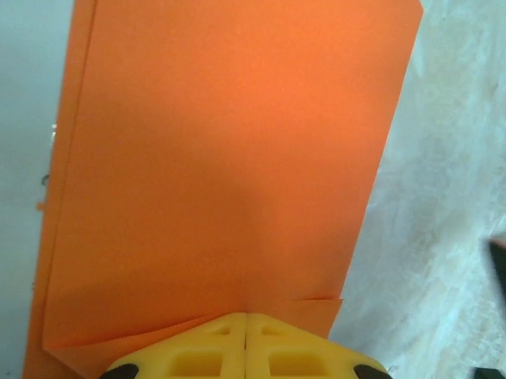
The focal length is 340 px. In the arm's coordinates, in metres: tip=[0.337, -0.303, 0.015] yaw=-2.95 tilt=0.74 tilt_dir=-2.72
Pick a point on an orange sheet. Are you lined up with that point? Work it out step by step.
Orange sheet: pixel (225, 121)
Going straight down, the gripper lands at: (244, 327)
Offset right in the picture ≈ -0.006 m
Offset up in the picture ≈ 0.056 m
Picture right, in the arm's axes = (cos(yaw), sin(yaw)) = (cos(-2.95), sin(-2.95)) = (-0.982, -0.190)
Picture up, in the arm's axes = (-sin(yaw), cos(yaw)) = (0.190, -0.982)
Move = offset right × picture right + offset up × picture up = -0.006 × (-0.982, -0.190) + 0.056 × (0.190, -0.982) = (0.017, -0.054) m
New position = tip + move = (0.337, -0.303) + (0.017, -0.054) = (0.354, -0.357) m
Distance to move = √(0.017² + (-0.054)²) = 0.057 m
Lined up (within 0.02 m)? 0.057 ≥ 0.02, so no
